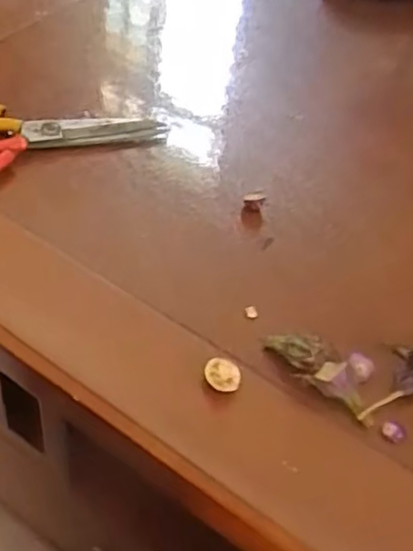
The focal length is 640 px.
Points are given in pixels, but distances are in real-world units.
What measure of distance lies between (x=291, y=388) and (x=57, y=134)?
10.37 inches

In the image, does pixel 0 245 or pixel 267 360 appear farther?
pixel 0 245

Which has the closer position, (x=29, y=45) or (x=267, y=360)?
(x=267, y=360)

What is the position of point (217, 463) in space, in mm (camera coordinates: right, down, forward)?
(6, 103, 353)

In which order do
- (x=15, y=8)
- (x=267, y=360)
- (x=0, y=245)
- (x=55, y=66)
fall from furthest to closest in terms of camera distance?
(x=15, y=8) → (x=55, y=66) → (x=0, y=245) → (x=267, y=360)

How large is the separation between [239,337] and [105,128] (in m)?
0.208

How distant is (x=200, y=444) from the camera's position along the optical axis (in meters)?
0.355

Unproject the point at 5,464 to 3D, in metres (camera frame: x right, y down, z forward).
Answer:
(-0.188, 0.177, 0.591)

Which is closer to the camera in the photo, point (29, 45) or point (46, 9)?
point (29, 45)

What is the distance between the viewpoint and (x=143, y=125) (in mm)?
507

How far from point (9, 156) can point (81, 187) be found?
5.7cm

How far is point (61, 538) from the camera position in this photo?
0.567 meters

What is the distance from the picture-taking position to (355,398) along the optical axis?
0.367m

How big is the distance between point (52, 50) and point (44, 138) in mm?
131

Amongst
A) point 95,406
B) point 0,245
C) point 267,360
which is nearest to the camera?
point 95,406

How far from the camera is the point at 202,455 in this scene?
35.3 centimetres

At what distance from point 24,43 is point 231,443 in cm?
41.4

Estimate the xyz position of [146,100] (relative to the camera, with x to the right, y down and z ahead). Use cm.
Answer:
(-5.5, -15.9, 57.8)

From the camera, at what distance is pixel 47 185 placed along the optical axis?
46.2 cm

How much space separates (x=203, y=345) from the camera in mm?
389

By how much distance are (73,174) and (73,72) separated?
135mm

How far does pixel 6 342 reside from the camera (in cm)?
37.1

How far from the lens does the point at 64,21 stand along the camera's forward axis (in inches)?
24.71
